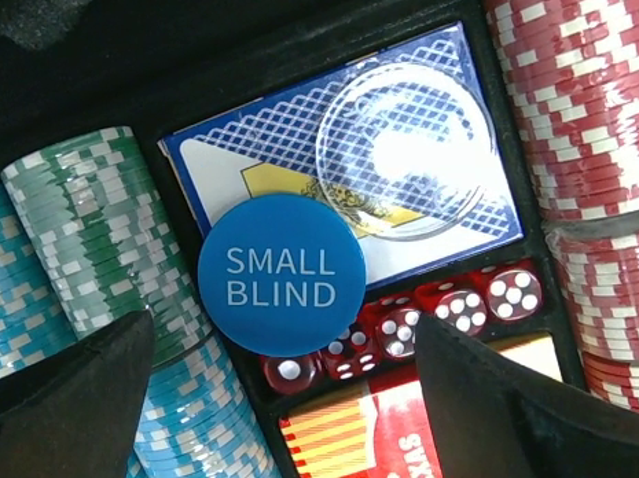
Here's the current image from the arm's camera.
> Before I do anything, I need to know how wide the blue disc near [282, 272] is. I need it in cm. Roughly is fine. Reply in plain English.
The physical width of the blue disc near [282, 272] comes out to 5 centimeters.
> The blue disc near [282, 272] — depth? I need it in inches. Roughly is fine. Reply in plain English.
The z-distance from the camera to the blue disc near [282, 272] is 6 inches.
